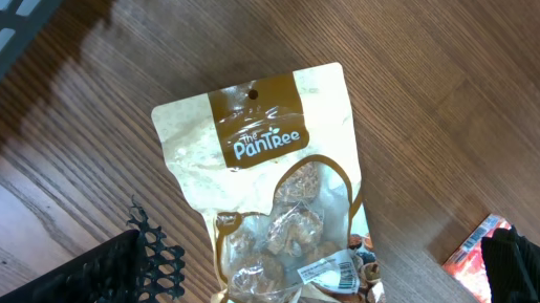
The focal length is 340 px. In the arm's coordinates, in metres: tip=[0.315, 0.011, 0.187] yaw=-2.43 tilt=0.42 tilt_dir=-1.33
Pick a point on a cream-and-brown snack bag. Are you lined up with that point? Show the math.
Cream-and-brown snack bag: at (260, 180)
Going straight down, the gripper lands at: (272, 153)
Error right in the picture ≈ -0.010 m
Error up in the picture ≈ -0.022 m
Picture right, in the arm's axes = (cos(yaw), sin(yaw)) = (cos(-2.43), sin(-2.43)) = (-0.757, -0.653)
Picture up, in the arm's axes = (-sin(yaw), cos(yaw)) = (0.653, -0.757)
Move = error right * picture right + error up * picture up = -0.010 * (-0.757, -0.653) + (-0.022) * (0.653, -0.757) = (-0.007, 0.023) m
New position = tip + move = (0.315, 0.011) + (-0.007, 0.023) = (0.308, 0.034) m
Distance to move = sqrt((-0.007)^2 + 0.023^2) = 0.024 m
Lined up (within 0.02 m)? 0.024 >= 0.02, so no
